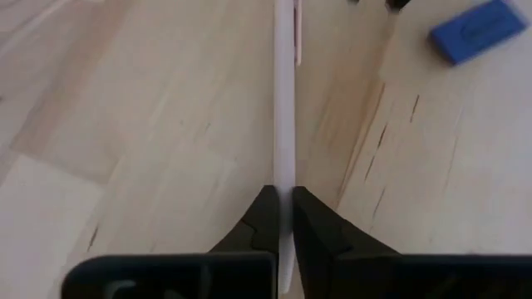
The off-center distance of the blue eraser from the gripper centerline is 85 mm to the right.
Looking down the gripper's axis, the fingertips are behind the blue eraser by 29 mm.
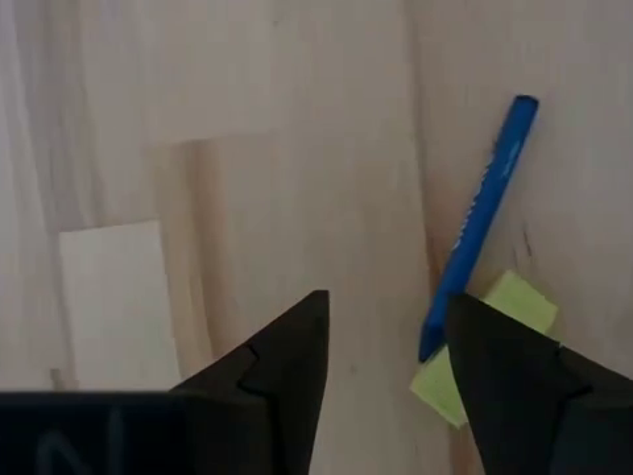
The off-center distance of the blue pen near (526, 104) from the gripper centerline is 41 mm to the right.
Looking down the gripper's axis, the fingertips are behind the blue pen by 40 mm.
